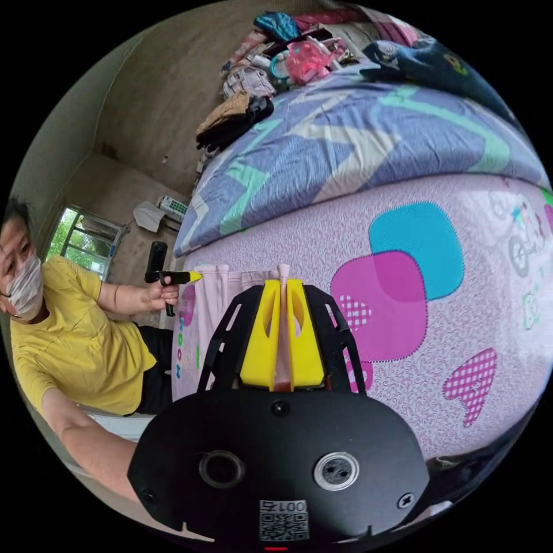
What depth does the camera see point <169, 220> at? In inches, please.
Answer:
89.9 inches, roughly.
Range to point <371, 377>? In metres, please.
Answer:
About 0.160 metres.
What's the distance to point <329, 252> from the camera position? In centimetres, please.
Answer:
Its depth is about 23.6 centimetres.
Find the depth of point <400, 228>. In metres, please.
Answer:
Point <400, 228> sits about 0.175 metres away.
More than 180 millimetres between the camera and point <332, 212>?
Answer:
yes
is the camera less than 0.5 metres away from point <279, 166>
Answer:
yes
